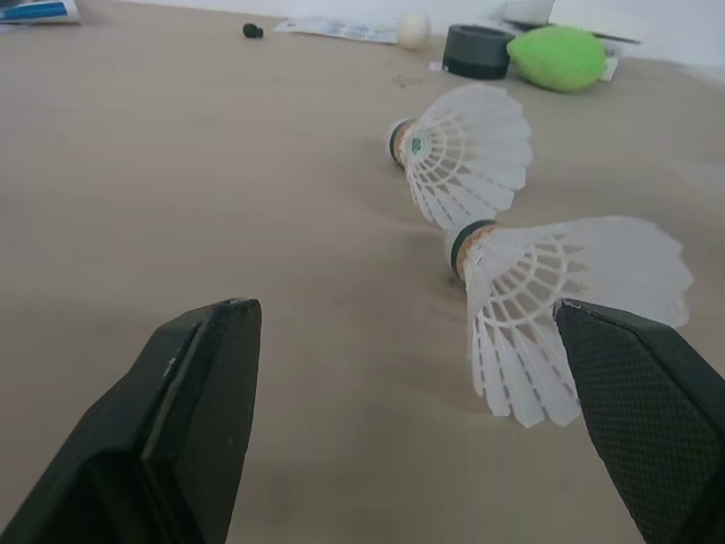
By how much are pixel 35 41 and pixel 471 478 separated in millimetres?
485

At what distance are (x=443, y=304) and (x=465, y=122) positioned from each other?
0.093m

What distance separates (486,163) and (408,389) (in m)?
0.119

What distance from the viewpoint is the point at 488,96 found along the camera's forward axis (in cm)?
19.7

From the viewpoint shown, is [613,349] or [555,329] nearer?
[613,349]

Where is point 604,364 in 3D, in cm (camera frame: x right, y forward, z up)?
(4.4, 8.2, -1.7)

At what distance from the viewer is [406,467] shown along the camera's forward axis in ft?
0.340

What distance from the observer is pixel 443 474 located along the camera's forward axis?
10.3 cm

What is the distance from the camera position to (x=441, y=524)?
9.2 cm

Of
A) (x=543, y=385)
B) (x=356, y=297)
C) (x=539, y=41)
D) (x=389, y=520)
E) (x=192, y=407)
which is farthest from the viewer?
(x=539, y=41)

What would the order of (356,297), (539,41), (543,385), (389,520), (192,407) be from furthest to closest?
(539,41) > (356,297) > (543,385) > (389,520) > (192,407)

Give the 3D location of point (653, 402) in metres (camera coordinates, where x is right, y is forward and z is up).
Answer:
(0.045, 0.068, -0.020)

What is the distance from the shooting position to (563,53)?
1.279 ft

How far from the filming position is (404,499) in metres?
0.096

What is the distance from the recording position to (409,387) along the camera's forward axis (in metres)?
0.127

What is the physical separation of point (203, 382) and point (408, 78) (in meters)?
0.370

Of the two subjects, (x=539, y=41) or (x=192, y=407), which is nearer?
(x=192, y=407)

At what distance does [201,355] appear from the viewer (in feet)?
0.221

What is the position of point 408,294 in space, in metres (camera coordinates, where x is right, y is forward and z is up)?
(0.015, 0.159, -0.008)

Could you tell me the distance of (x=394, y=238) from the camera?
18.6cm

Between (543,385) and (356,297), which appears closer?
(543,385)

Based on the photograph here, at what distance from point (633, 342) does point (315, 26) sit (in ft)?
1.802

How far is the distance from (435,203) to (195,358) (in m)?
0.153
